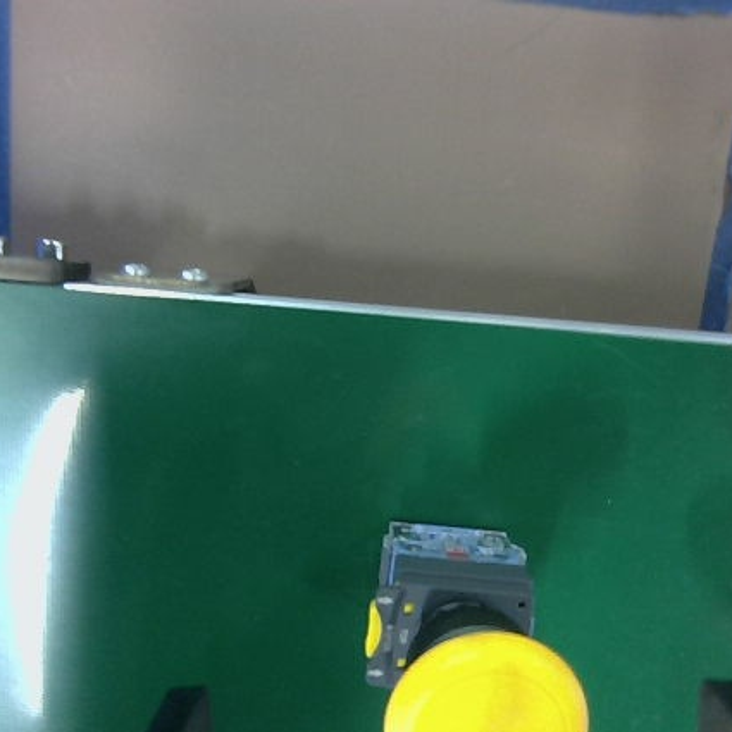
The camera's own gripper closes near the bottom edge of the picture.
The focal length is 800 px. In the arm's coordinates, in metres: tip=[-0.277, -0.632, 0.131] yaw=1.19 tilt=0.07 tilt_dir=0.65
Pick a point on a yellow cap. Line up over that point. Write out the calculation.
Yellow cap: at (486, 719)
Spot straight below the gripper: (447, 702)
Gap right in the image ≈ 0.006 m
Gap up in the image ≈ 0.001 m
Image right, in the arm's axes = (cos(yaw), sin(yaw)) = (cos(1.19), sin(1.19)) = (0.372, 0.928)
Image up, in the arm's axes = (-sin(yaw), cos(yaw)) = (-0.928, 0.372)
Move = gap right × image right + gap up × image up = 0.006 × (0.372, 0.928) + 0.001 × (-0.928, 0.372) = (0.001, 0.006) m
Target = tip + move = (-0.277, -0.632) + (0.001, 0.006) = (-0.276, -0.626) m
Length of the move = √(0.001² + 0.006²) = 0.006 m
Lined up already (within 0.02 m)? 0.006 < 0.02, so yes
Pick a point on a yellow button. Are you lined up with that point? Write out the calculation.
Yellow button: at (374, 629)
Spot straight below the gripper: (447, 702)
Gap right in the image ≈ -0.013 m
Gap up in the image ≈ 0.000 m
Image right, in the arm's axes = (cos(yaw), sin(yaw)) = (cos(1.19), sin(1.19)) = (0.372, 0.928)
Image up, in the arm's axes = (-sin(yaw), cos(yaw)) = (-0.928, 0.372)
Move = gap right × image right + gap up × image up = -0.013 × (0.372, 0.928) + 0.000 × (-0.928, 0.372) = (-0.005, -0.012) m
Target = tip + move = (-0.277, -0.632) + (-0.005, -0.012) = (-0.282, -0.644) m
Length of the move = √((-0.005)² + (-0.012)²) = 0.013 m
Lined up (within 0.02 m)? 0.013 < 0.02, so yes
